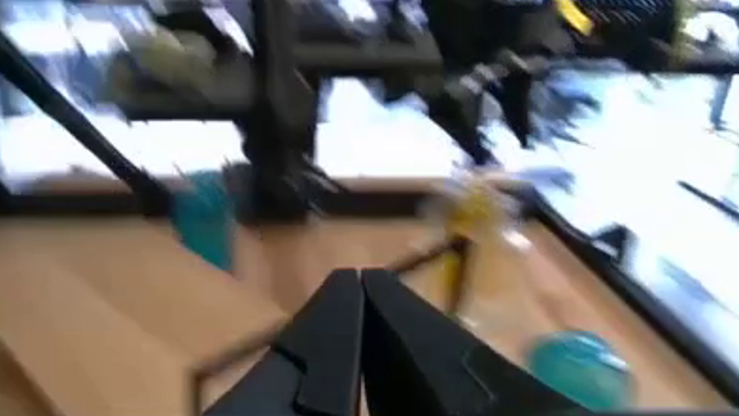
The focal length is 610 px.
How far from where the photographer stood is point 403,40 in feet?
4.24

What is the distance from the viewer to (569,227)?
0.82 m

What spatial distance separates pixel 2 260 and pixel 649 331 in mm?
637

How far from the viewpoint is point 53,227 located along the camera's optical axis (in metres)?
0.71

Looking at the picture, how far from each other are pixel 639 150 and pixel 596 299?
11.604 feet

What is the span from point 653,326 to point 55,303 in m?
0.57

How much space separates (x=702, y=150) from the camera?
3.95m

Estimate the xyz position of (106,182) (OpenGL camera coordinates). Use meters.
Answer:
(-0.354, 0.034, -0.793)

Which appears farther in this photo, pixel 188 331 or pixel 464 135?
pixel 464 135

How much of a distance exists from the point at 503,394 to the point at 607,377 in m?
0.40

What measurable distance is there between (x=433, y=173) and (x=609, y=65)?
6.075 feet

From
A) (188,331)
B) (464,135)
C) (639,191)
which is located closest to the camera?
(188,331)

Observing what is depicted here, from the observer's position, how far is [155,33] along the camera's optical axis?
1216mm

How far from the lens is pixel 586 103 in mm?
3776

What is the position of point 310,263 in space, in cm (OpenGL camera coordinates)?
(-6.8, -6.3, -70.3)

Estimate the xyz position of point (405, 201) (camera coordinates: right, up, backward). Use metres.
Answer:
(0.047, 0.010, -0.858)

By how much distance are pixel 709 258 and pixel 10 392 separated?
2.93 m

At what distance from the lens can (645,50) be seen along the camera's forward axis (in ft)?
8.08

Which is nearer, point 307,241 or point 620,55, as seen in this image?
point 307,241

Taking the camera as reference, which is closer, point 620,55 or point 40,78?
point 40,78

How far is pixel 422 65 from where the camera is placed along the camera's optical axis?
47.64 inches

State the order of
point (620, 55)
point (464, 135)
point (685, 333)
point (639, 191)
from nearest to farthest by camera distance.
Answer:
1. point (464, 135)
2. point (685, 333)
3. point (620, 55)
4. point (639, 191)

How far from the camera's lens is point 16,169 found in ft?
2.58
